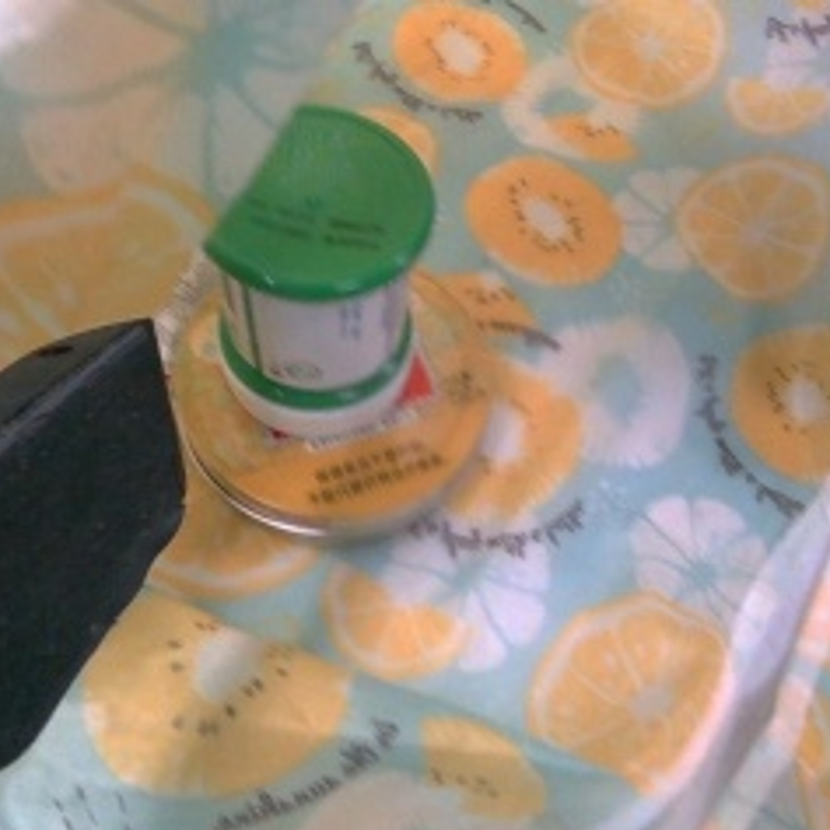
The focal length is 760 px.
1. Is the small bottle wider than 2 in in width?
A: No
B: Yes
A
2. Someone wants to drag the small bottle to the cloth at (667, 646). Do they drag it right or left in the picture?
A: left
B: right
B
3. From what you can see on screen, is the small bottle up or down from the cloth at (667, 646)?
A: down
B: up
B
